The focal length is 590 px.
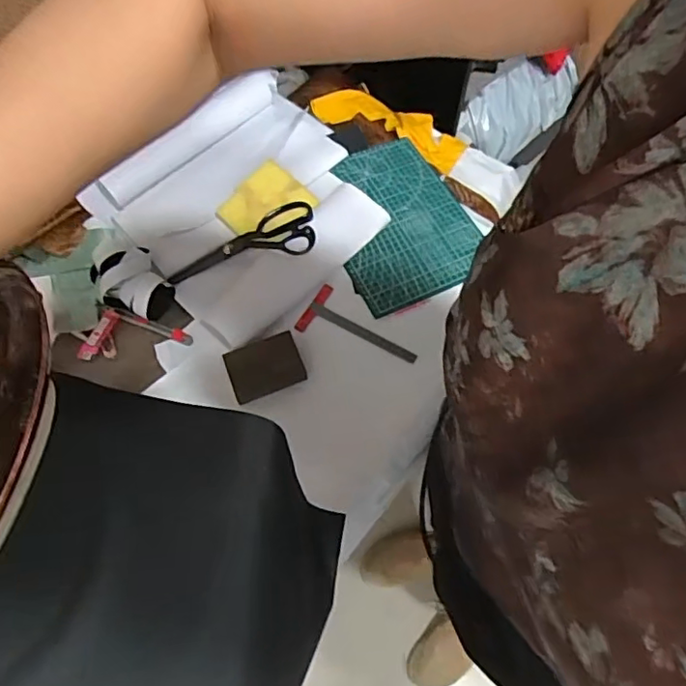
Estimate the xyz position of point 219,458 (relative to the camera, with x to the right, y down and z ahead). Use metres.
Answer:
(-0.080, 0.074, 0.381)

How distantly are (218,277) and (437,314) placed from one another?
0.32m

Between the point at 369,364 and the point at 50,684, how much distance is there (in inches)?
21.11

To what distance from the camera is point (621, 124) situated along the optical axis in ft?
0.62

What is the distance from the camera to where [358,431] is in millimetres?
756

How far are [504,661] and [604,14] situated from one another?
488 millimetres

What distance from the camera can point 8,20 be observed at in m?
0.74

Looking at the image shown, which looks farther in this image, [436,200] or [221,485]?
[436,200]

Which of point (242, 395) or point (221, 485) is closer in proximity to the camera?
point (221, 485)

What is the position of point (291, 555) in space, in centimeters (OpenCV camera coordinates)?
(-4.0, 16.2, 45.5)

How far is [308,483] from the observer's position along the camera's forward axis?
71.3cm

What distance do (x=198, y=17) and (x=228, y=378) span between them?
553 millimetres

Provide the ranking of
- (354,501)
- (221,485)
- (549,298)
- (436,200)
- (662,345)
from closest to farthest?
(662,345), (549,298), (221,485), (354,501), (436,200)

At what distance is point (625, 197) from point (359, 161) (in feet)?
2.62

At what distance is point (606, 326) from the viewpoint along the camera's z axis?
0.684 feet

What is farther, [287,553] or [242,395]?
[242,395]

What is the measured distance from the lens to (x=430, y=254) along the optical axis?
876 mm

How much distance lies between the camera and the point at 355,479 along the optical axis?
0.72m

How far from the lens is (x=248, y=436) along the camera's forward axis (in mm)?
386

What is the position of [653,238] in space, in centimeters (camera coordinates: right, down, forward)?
(9.9, -3.4, 18.7)

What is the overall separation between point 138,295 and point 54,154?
1.828 ft

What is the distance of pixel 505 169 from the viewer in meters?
1.23

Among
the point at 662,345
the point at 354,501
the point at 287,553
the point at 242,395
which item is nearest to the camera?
the point at 662,345
